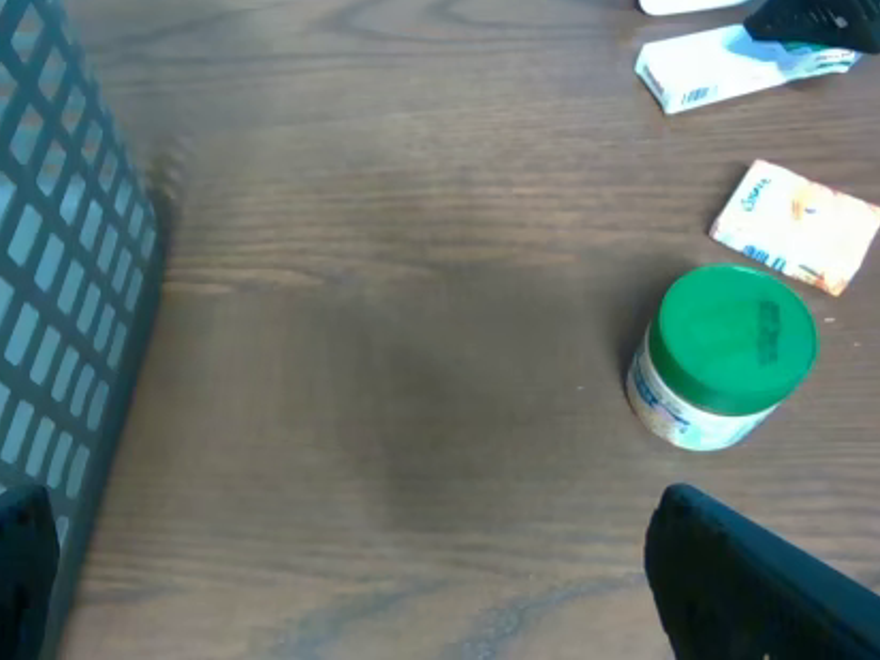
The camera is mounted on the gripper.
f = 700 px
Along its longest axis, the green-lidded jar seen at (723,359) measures 9.8 cm.
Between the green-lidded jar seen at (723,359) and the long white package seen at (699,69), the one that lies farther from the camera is the long white package.
